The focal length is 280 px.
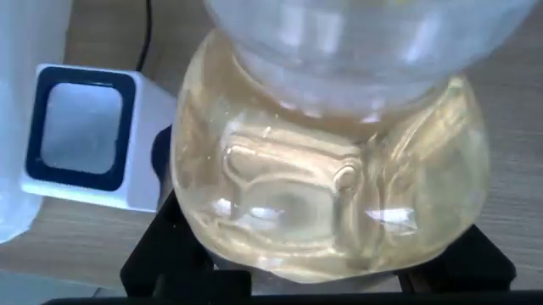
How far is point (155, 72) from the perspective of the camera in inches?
11.82

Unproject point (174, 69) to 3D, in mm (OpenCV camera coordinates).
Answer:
(-103, -89, 299)

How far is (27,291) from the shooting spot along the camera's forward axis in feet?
0.849

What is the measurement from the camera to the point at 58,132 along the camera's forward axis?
0.765 ft

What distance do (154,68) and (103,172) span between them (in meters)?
0.131

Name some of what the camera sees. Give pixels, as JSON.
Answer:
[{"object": "held bottle", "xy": [330, 177]}]

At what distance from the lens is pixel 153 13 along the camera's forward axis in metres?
0.313

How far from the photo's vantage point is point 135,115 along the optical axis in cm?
23.2

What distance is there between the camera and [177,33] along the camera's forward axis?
30.6 centimetres

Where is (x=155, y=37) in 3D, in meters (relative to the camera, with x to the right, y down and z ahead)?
(-0.128, -0.128, 0.308)

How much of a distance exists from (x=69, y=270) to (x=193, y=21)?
28.6 centimetres

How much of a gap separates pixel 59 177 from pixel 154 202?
7.9 centimetres

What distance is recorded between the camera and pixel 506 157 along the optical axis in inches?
9.94

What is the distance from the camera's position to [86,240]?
26.5 cm

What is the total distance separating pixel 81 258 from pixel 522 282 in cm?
40.0
